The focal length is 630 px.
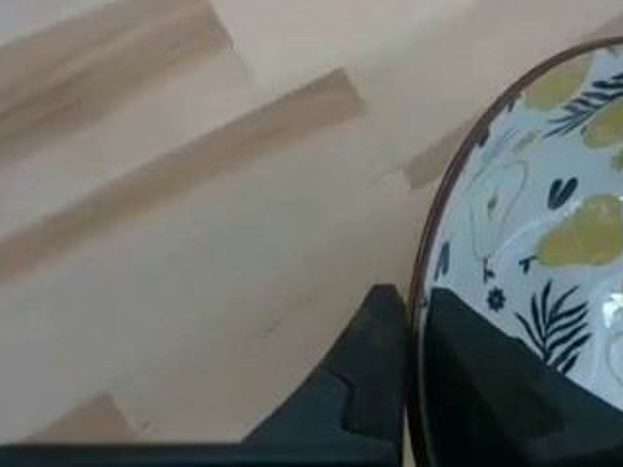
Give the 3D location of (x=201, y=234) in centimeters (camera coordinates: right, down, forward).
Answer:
(-2.8, 0.0, 16.6)

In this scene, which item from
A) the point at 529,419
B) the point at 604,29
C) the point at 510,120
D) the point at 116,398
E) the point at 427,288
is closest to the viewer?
the point at 529,419

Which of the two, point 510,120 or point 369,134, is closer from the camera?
point 510,120

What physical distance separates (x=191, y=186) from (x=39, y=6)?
0.197 feet

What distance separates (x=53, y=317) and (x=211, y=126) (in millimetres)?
62

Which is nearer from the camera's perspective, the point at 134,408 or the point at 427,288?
the point at 427,288

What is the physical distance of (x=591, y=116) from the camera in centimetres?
14.3

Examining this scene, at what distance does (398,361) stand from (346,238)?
102mm

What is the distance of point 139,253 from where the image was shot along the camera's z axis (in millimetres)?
160

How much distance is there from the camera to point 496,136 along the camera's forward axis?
0.428ft

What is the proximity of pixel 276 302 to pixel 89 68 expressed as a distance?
7.8cm

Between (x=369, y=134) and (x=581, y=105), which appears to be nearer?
(x=581, y=105)

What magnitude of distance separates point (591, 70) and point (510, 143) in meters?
0.024

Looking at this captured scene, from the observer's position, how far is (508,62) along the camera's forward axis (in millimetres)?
205

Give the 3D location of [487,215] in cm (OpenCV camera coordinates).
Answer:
(4.0, -0.4, 14.2)

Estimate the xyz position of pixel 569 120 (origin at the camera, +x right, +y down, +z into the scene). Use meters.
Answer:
(0.061, -0.026, 0.142)

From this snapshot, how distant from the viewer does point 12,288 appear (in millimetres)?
151

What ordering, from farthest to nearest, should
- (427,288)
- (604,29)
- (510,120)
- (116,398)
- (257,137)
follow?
(604,29) > (257,137) > (116,398) > (510,120) > (427,288)

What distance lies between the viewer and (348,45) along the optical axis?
18.8 cm

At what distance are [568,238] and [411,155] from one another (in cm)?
5.4

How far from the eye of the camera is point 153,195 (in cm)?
16.4

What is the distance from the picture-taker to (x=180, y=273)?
16.3 centimetres

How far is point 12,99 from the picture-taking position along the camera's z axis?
157 millimetres
